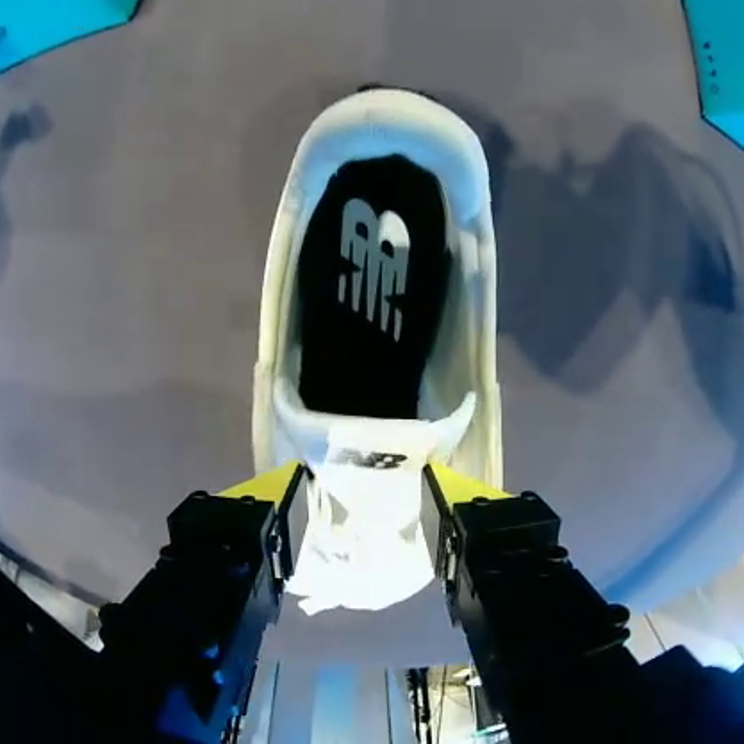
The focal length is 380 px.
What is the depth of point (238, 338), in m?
0.20
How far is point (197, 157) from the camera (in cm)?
17.6
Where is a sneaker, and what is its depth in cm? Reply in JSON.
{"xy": [389, 341], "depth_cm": 16.8}
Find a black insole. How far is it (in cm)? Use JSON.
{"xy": [373, 263], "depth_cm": 15.7}
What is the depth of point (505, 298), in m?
0.20
